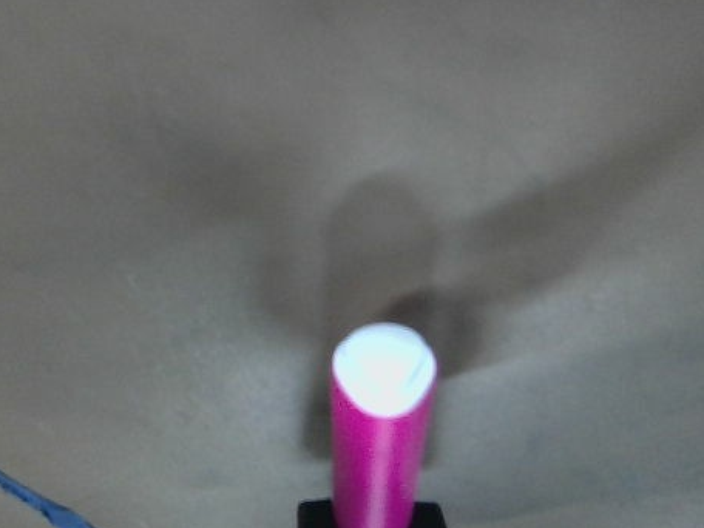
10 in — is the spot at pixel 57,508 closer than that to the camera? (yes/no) yes
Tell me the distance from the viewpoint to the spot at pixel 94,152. 3.9 in
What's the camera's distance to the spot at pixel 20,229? 4.3 in
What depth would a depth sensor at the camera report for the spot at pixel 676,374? 5.1 in
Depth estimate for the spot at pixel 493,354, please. 5.0 in
